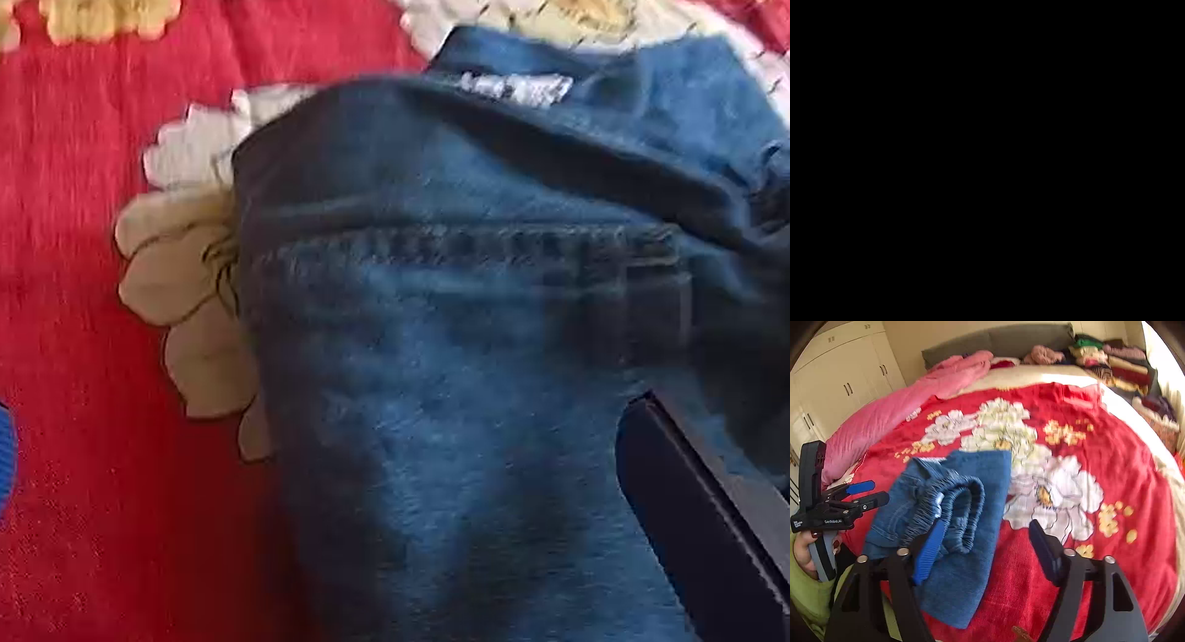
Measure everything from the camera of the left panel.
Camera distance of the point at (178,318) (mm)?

Approx. 164 millimetres.

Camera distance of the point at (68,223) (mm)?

Approx. 171 millimetres.

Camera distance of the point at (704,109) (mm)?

Approx. 204 millimetres.

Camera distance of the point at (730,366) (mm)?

Approx. 144 millimetres.

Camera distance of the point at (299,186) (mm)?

Approx. 147 millimetres.

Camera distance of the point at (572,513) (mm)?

Approx. 123 millimetres.

